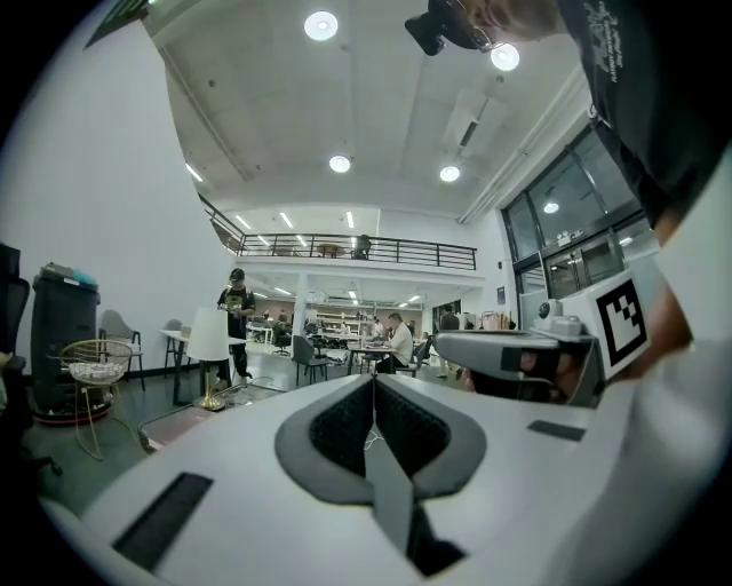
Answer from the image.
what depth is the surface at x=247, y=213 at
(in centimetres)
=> Approximately 621.2 cm
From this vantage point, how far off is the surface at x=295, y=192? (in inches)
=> Approximately 195.7 in
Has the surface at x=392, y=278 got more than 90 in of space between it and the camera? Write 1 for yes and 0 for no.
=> 1
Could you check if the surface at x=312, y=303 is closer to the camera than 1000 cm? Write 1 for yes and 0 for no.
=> 1
